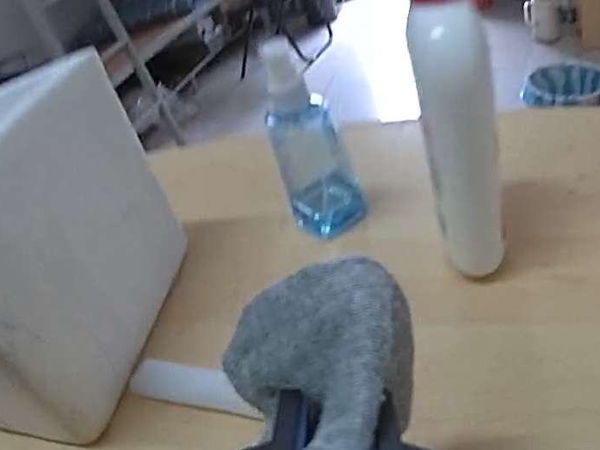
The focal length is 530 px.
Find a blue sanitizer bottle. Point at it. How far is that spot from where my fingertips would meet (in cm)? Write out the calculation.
Where the fingertips would meet: at (338, 414), depth: about 12.9 cm
Blue sanitizer bottle: at (321, 186), depth: about 32.1 cm
Forward = object depth - fingertip depth = 32.1 - 12.9 = 19.2 cm
Right of the fingertips: about -0.9 cm
Down from the fingertips: about -8.7 cm
Straight-line distance = sqrt(forward^2 + right^2 + down^2) = sqrt(19.2^2 + (-0.9)^2 + (-8.7)^2) = 21.1 cm
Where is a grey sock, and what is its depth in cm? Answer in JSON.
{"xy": [330, 334], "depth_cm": 11.4}
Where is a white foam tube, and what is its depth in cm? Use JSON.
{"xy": [182, 384], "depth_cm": 27.1}
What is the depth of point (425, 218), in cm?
32.7
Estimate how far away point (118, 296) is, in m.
0.287
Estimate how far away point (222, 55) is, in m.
3.065
